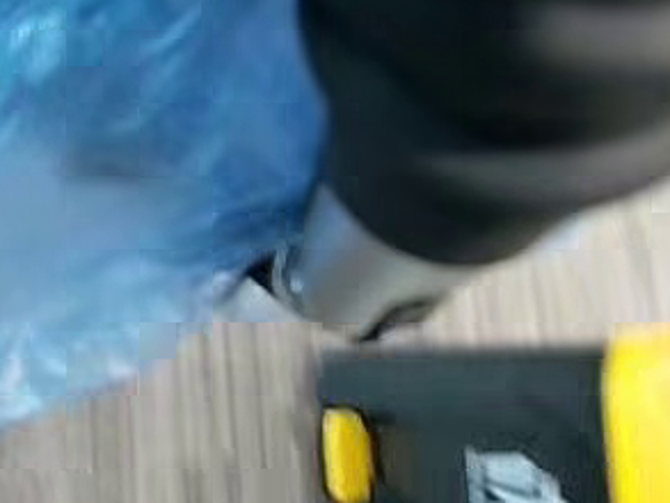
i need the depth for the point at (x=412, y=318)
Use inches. 4.5 inches
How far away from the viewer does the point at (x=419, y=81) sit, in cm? 6.6 centimeters
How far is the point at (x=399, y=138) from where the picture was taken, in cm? 7.3 centimeters
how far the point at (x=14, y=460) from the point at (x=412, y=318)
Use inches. 26.4 inches
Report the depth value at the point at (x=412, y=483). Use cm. 97.7 centimeters
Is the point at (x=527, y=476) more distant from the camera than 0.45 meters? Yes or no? yes
